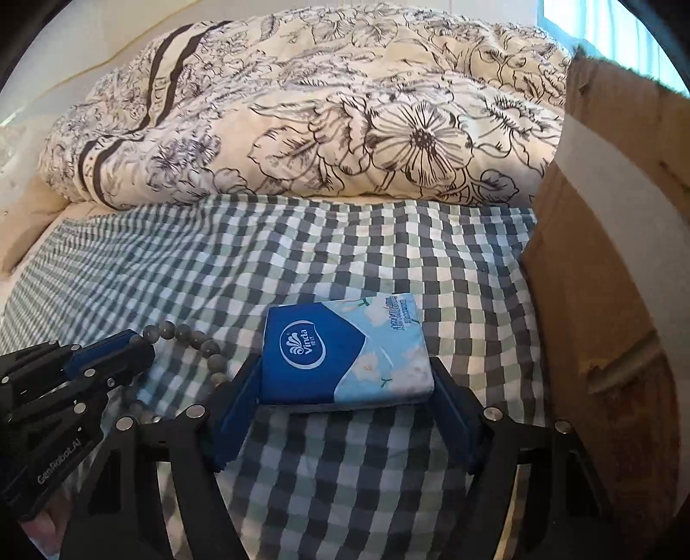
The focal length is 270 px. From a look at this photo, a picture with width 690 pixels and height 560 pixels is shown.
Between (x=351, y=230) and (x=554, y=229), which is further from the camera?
(x=351, y=230)

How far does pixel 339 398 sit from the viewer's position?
0.317ft

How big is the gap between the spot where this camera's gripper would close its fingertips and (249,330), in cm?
6.3

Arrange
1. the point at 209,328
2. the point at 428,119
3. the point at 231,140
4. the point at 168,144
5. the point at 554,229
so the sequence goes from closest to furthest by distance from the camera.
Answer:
the point at 554,229, the point at 209,328, the point at 428,119, the point at 231,140, the point at 168,144

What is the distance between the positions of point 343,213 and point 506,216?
0.14 m

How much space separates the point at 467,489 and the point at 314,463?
0.07 metres

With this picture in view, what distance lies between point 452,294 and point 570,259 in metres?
0.08

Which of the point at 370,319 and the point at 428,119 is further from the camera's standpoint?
the point at 428,119

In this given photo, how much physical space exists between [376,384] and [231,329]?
0.10m

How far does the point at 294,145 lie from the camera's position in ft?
0.68

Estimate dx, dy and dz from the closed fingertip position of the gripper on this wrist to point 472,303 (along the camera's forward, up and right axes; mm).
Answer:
(18, 28, 76)

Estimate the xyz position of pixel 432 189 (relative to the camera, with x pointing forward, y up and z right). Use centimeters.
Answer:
(20.5, 8.4, 7.4)

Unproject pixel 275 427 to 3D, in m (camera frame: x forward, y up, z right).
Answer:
(0.113, -0.067, -0.033)

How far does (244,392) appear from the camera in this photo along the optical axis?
8.8 cm

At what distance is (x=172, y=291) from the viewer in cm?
17.9

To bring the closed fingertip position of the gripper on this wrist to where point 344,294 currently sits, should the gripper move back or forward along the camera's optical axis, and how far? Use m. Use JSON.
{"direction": "forward", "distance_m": 0.032}

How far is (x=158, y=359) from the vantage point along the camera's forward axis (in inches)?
5.54

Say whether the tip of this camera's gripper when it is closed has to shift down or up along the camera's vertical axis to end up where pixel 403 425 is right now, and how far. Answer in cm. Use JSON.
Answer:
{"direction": "down", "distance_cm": 2.5}

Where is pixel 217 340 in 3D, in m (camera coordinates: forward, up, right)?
(0.148, -0.031, -0.078)

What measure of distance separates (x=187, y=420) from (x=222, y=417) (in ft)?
0.04

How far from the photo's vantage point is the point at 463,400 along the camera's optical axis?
0.263 ft

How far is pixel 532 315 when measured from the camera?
5.10 inches

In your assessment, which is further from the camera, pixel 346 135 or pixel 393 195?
pixel 393 195

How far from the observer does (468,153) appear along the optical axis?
18.3 centimetres

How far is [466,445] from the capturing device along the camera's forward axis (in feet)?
0.21

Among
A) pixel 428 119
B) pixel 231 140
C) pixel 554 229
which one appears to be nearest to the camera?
pixel 554 229

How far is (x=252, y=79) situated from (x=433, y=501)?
1.875 ft
